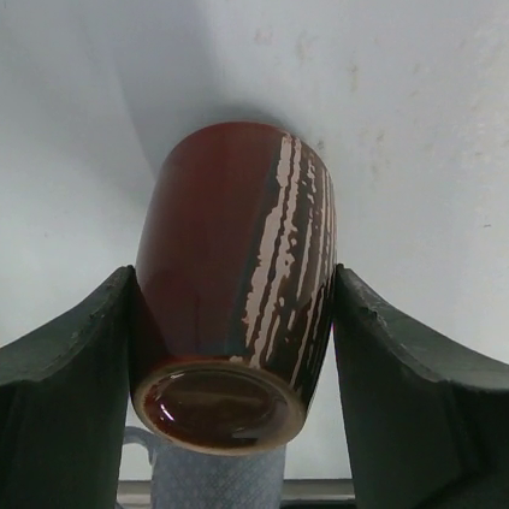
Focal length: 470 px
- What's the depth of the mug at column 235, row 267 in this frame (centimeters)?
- 11.6 centimeters
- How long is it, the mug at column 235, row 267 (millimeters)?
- 100 millimeters
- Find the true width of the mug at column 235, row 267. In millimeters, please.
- 53 millimeters
